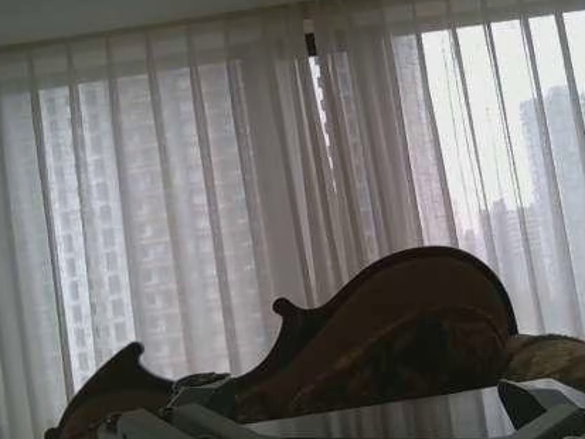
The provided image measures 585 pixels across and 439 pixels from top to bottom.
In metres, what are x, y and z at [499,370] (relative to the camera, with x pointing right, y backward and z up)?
(0.609, -1.553, -0.444)

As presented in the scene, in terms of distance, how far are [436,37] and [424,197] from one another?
77.9cm

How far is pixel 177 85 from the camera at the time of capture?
2721 millimetres

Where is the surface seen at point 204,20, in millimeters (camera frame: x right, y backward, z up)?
(-408, -2747, 942)

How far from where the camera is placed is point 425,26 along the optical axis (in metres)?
2.679

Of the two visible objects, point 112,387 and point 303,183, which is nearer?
point 112,387

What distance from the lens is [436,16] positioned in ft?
8.790

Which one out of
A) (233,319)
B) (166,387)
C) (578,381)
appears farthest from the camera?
(233,319)

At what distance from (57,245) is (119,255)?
0.970 feet

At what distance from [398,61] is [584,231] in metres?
1.186

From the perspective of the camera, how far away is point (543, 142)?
2.535 m

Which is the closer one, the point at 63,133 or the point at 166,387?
the point at 166,387

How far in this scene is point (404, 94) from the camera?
2647 millimetres

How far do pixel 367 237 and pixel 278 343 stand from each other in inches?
31.78

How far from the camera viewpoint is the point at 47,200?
2693 mm

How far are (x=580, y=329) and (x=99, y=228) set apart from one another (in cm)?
226.6

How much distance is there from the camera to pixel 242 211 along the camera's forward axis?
2.614 metres

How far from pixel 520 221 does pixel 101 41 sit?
2.156 metres

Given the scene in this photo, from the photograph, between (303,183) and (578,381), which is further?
(303,183)

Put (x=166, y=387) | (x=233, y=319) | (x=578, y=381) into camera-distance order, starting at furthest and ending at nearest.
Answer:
1. (x=233, y=319)
2. (x=166, y=387)
3. (x=578, y=381)

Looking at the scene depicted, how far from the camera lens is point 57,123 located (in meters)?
2.744

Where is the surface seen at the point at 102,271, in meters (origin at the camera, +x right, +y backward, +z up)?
(-0.869, -2.625, -0.243)

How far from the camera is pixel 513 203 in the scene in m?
2.518
